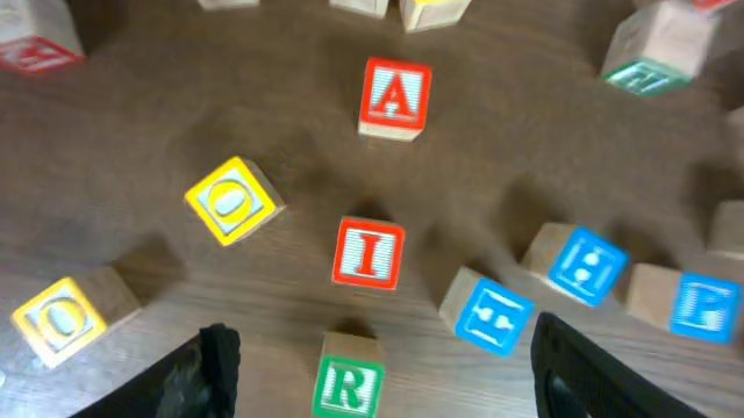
The TCP must translate sideways to align with the blue block located at 706,305, by 6.5 inches right.
Looking down the gripper's axis, the fingertips are behind the blue block located at 706,305 by 2.9 inches.
The gap from the gripper tips to the red-marked cube located at 370,238 is around 3.2 inches.
